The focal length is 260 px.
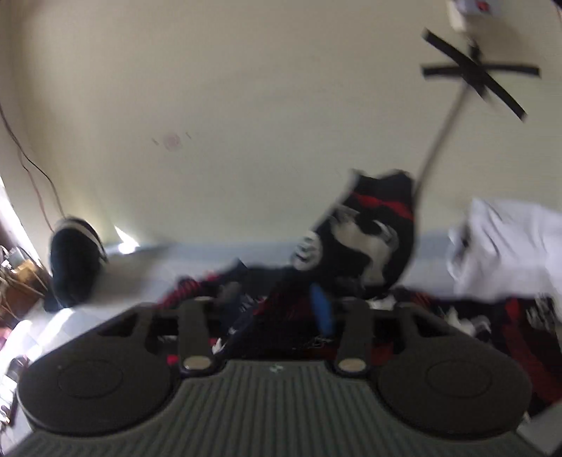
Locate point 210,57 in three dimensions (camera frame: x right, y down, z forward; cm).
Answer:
(-10.8, -28.0, 35.6)

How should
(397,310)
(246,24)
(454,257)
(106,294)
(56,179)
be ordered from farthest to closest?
1. (56,179)
2. (106,294)
3. (246,24)
4. (454,257)
5. (397,310)

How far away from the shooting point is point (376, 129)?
0.361 m

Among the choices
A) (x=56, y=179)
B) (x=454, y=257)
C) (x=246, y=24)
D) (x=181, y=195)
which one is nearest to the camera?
(x=454, y=257)

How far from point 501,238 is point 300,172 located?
1.069ft

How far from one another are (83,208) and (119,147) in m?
0.295

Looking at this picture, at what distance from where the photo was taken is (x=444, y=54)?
0.866 ft

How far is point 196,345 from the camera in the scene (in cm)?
6.4

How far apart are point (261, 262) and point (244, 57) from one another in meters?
0.325

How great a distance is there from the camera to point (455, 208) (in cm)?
34.4

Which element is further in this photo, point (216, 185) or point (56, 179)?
point (56, 179)

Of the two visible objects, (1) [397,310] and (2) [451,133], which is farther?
(2) [451,133]

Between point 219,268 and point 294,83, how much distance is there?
312 mm

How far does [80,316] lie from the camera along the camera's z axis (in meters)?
0.356

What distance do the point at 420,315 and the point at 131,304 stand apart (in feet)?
1.359

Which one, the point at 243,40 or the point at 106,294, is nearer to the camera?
the point at 243,40

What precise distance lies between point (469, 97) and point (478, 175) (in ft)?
0.433

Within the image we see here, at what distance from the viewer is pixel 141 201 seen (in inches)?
22.10

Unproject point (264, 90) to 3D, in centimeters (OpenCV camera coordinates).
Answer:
(-1.9, -21.5, 37.2)

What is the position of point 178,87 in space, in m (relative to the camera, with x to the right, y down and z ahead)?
(-0.173, -0.249, 0.396)

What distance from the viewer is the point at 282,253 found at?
411 mm

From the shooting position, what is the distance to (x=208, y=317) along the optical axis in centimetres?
8.5

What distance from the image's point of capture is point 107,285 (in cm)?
43.1
